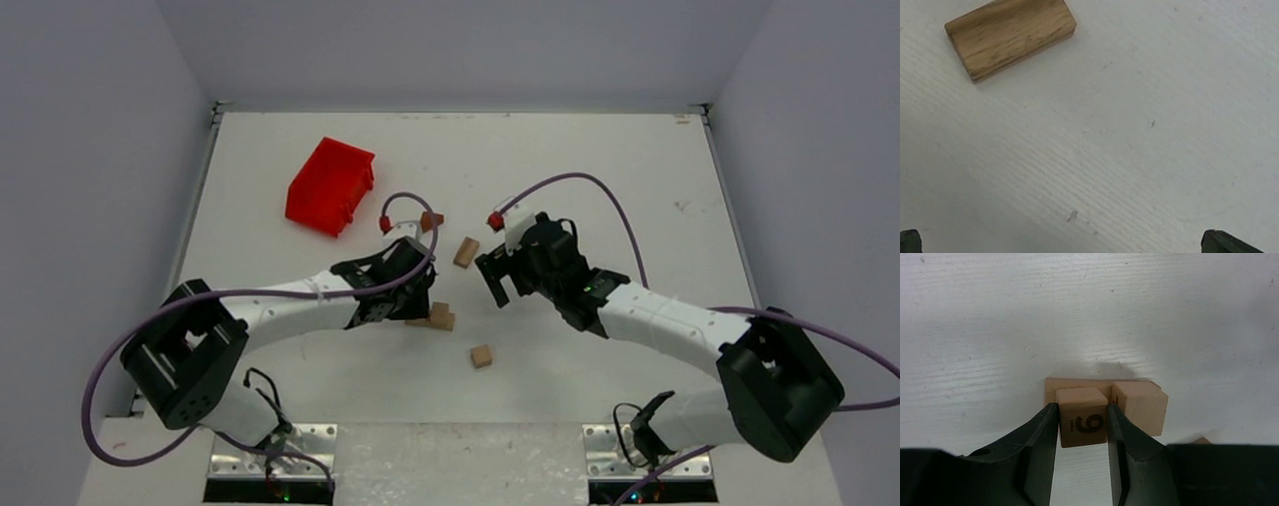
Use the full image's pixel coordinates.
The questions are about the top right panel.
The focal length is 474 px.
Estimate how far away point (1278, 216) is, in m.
0.254
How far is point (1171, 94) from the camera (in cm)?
25.4
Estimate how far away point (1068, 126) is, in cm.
24.6
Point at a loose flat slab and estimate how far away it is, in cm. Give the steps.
Location: (1010, 29)
Edges: (958, 54), (1064, 2)
Size in the image = √((1064 − 958)² + (54 − 2)²) = 118 px
True size ≈ 6.0 cm
Depth = focal length × true size / size in the image = 474 × 6.0 / 118 = 24.1 cm
